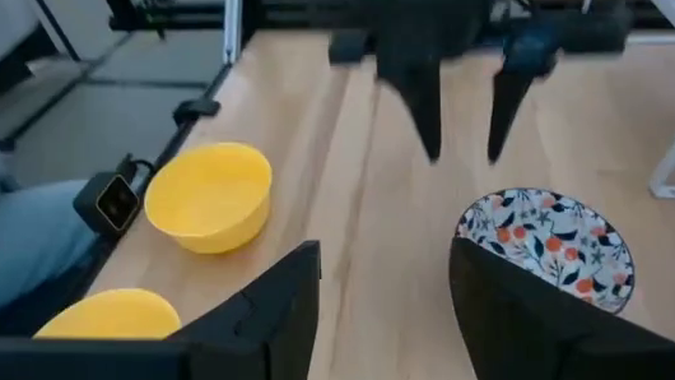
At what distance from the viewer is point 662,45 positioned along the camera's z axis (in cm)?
56.2

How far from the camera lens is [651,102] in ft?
1.576

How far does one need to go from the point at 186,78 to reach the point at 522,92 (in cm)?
221.7

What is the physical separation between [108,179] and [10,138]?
2.068 m

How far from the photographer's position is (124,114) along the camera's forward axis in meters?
2.018

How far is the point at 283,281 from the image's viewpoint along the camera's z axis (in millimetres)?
79

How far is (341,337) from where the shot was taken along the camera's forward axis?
322mm

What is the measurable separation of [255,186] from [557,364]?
0.379 meters

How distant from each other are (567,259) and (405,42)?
0.717 ft

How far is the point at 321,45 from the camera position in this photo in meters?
0.650

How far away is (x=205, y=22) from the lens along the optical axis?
0.723m

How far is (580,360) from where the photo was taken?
0.055 metres

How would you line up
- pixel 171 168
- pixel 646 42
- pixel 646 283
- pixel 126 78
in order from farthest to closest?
pixel 126 78 > pixel 646 42 > pixel 171 168 > pixel 646 283

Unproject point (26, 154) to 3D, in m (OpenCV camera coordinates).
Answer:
(-1.408, -0.159, 1.868)

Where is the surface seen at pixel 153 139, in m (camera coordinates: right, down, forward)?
(-0.821, -0.225, 1.847)

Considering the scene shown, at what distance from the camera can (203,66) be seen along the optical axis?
2.268 metres

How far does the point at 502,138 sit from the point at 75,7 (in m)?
3.219

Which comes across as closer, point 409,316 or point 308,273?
point 308,273

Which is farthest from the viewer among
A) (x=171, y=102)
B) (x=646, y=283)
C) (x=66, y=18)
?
(x=66, y=18)

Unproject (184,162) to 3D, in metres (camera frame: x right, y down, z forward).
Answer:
(-0.154, -0.027, 0.415)

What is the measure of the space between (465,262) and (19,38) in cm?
285.0

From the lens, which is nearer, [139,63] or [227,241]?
[227,241]

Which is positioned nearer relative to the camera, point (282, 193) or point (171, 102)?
point (282, 193)
